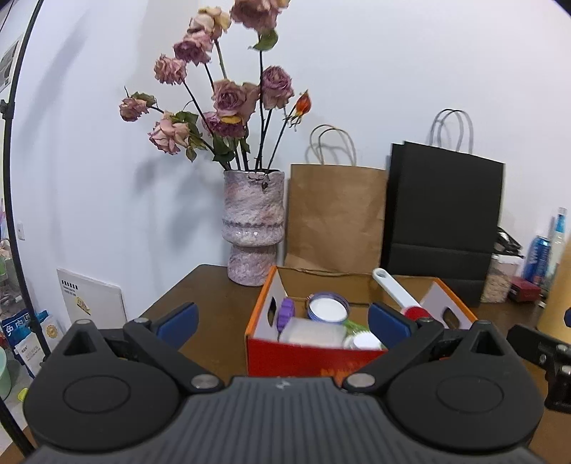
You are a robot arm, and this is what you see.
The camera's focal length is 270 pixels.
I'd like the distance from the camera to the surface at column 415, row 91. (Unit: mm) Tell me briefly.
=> Roughly 501 millimeters from the viewpoint.
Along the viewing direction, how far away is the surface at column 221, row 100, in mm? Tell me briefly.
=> Maybe 371 millimeters.
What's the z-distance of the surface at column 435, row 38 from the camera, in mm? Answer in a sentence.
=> The surface at column 435, row 38 sits about 445 millimeters away.
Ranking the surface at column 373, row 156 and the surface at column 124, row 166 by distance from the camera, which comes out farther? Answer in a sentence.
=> It's the surface at column 124, row 166.
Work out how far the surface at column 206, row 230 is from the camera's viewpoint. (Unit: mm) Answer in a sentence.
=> The camera is 675 millimeters from the surface at column 206, row 230.
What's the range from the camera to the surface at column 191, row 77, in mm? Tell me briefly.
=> Around 566 millimeters.
